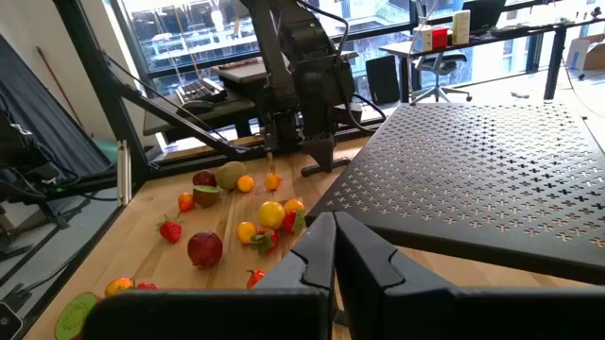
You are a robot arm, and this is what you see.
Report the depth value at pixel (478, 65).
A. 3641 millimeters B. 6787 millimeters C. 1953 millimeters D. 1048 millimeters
A
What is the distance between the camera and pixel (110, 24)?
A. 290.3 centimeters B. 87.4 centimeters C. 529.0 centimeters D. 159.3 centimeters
A
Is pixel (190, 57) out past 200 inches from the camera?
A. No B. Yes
A
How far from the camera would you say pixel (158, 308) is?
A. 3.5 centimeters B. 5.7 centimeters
A
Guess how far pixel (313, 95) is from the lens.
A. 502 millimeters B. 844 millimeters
A
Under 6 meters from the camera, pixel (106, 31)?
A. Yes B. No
A
